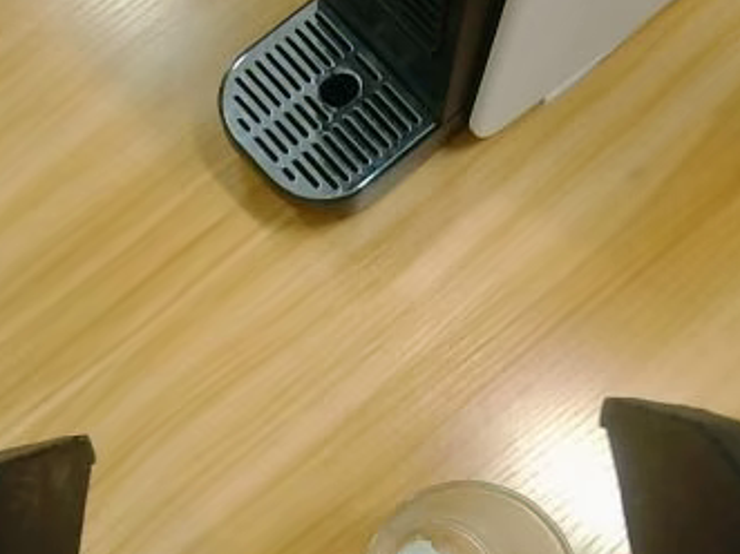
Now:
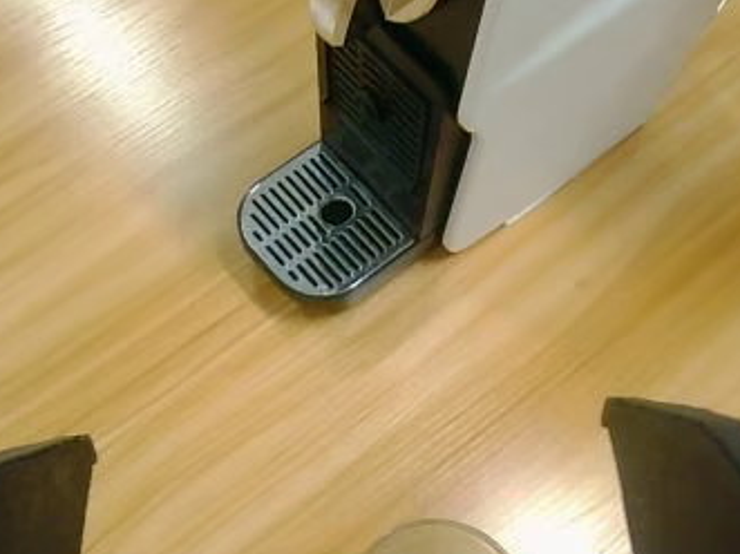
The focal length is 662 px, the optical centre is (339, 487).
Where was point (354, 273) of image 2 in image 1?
[362, 169]
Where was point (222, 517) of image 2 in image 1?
[217, 467]
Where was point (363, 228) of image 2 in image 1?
[372, 110]
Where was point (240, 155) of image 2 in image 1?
[220, 21]
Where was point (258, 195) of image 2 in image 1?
[242, 71]
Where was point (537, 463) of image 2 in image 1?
[579, 395]
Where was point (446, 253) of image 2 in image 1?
[473, 139]
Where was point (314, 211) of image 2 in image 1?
[311, 89]
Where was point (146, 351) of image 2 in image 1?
[120, 273]
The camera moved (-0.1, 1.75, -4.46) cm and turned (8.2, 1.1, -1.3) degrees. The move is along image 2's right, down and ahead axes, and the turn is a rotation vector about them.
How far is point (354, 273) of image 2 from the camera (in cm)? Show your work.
Same point in image 1: (362, 169)
Lens distortion: small
Without the rotation = (362, 169) rotated by (-8.2, -1.1, 1.3) degrees = (354, 279)
Parallax in y = 279 - 273 = 6 px, too small to triangulate
Depth ~ 35.8 cm
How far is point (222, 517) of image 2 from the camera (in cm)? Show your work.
Same point in image 1: (217, 467)
Lens distortion: small
Without the rotation = (217, 467) rotated by (-8.2, -1.1, 1.3) degrees = (202, 559)
Parallax in y = 559 - 517 = 42 px
Pixels from centre = 559 - 487 = 72 px
Depth = (focal length * move down - pixels from centre * move ahead) / parallax = (662 * 1.75 - 72 * (-4.46)) / 42 = (1158.5 - (-321.12)) / 42 = 1479.62 / 42 = 35.2 cm
